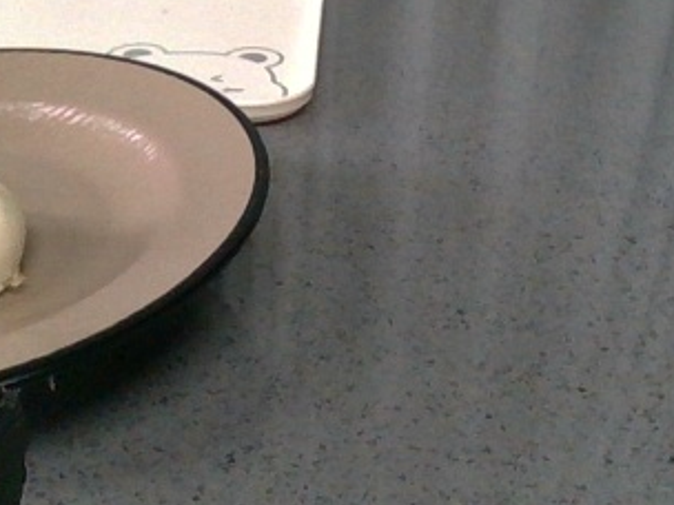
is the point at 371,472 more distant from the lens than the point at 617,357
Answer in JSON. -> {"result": false}
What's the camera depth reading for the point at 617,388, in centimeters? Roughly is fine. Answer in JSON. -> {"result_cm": 28}
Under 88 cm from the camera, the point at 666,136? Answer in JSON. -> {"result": true}
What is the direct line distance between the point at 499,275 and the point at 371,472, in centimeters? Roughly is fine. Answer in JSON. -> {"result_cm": 11}
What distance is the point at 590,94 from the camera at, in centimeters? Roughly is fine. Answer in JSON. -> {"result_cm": 50}
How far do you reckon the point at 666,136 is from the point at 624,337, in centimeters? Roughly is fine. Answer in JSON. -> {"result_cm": 18}
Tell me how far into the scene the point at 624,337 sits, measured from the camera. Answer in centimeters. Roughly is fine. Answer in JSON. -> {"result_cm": 31}
